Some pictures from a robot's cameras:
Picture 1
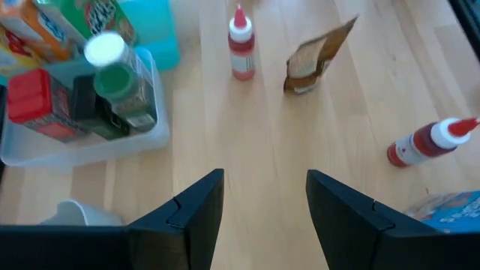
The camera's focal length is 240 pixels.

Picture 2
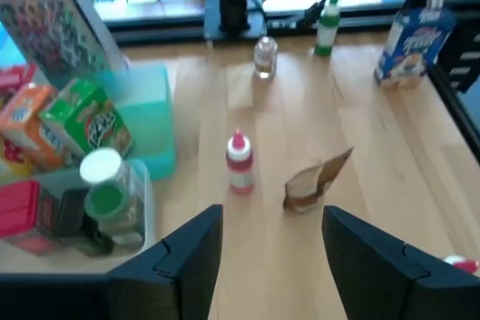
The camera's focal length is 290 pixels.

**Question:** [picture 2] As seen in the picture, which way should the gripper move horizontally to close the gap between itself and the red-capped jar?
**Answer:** left

